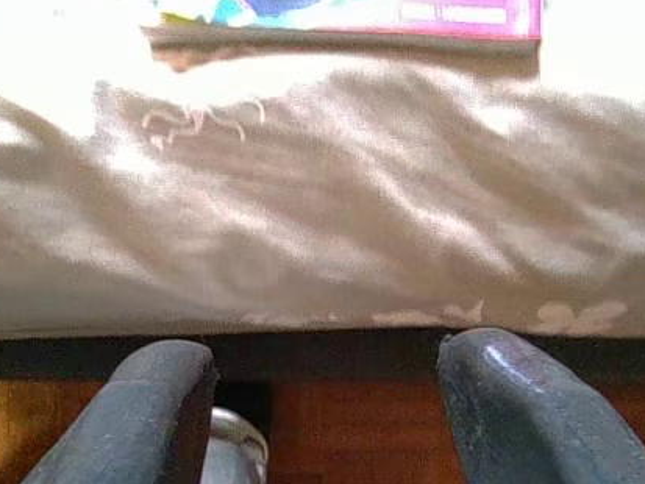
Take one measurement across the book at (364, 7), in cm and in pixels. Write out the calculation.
Real size ≈ 14.1 cm
Opposite edges: (142, 7), (541, 7)
Size in pixels = 541 − 142 = 399 px
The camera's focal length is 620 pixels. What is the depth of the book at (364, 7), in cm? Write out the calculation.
Distance from the camera = focal length × real size / size in pixels = 620 × 14.1 / 399 = 21.9 cm
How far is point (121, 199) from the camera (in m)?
0.244
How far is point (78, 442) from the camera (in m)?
0.065
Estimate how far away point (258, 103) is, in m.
0.226
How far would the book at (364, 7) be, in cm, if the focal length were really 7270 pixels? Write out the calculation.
Distance from the camera = focal length × real size / size in pixels = 7270 × 14.1 / 399 = 256.9 cm
